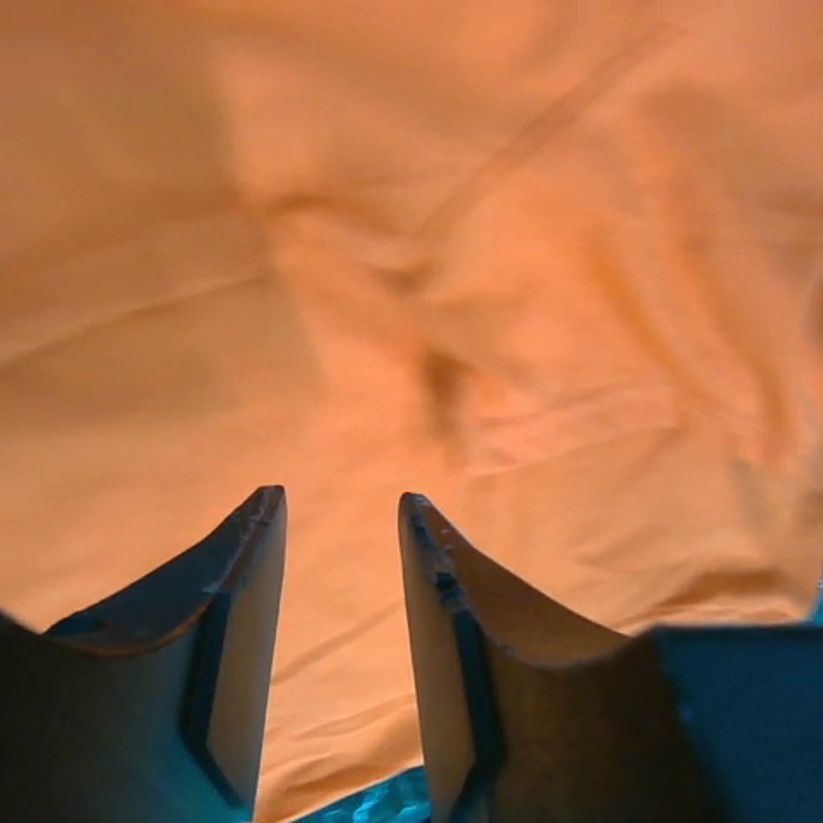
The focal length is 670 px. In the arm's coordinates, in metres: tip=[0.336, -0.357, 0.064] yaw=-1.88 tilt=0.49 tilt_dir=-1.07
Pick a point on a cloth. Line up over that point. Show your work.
Cloth: pixel (540, 264)
Where the gripper would land: (287, 411)
Gap right in the picture ≈ 0.073 m
Gap up in the picture ≈ 0.037 m
Picture right, in the arm's axes = (cos(yaw), sin(yaw)) = (cos(-1.88), sin(-1.88)) = (-0.304, -0.953)
Picture up, in the arm's axes = (-sin(yaw), cos(yaw)) = (0.953, -0.304)
Move = gap right × picture right + gap up × picture up = 0.073 × (-0.304, -0.953) + 0.037 × (0.953, -0.304) = (0.013, -0.081) m
New position = tip + move = (0.336, -0.357) + (0.013, -0.081) = (0.349, -0.438) m
Length of the move = √(0.013² + (-0.081)²) = 0.082 m
Lined up before moving (within 0.02 m)? 0.082 ≥ 0.02, so no
